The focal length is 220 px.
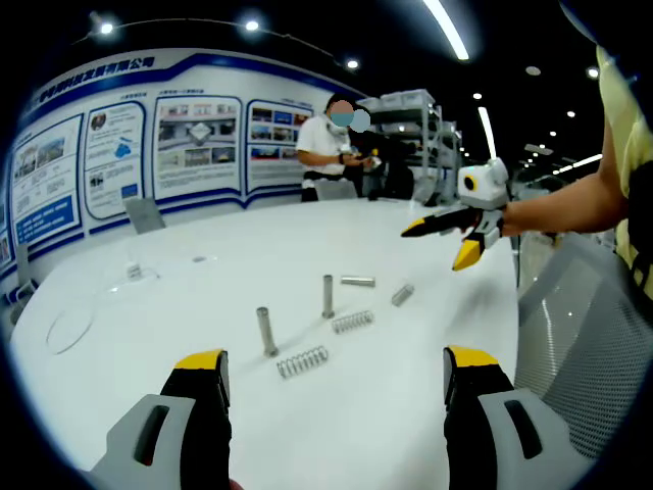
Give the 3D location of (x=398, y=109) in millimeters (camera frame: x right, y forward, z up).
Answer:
(800, 2110, 1696)

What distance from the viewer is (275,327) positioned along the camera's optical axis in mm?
252

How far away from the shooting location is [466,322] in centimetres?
24.8

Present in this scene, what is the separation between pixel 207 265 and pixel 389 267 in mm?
387

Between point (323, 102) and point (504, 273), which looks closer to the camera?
point (504, 273)

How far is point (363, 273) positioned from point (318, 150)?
1272mm

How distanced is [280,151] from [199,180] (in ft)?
3.393

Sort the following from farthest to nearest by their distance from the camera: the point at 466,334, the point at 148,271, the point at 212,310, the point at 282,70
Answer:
the point at 282,70, the point at 148,271, the point at 212,310, the point at 466,334

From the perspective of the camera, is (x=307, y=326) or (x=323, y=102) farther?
(x=323, y=102)

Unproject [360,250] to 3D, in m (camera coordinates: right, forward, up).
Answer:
(0.070, 0.522, 0.001)

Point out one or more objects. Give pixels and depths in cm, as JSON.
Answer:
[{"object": "person", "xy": [329, 149], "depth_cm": 142.0}]

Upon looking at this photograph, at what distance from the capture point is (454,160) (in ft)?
9.636

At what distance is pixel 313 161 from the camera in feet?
4.560

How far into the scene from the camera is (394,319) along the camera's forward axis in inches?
10.62

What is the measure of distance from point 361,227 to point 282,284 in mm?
466

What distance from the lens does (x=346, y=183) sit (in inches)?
66.60

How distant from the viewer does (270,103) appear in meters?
2.054

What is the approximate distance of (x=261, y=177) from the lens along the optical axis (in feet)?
7.556
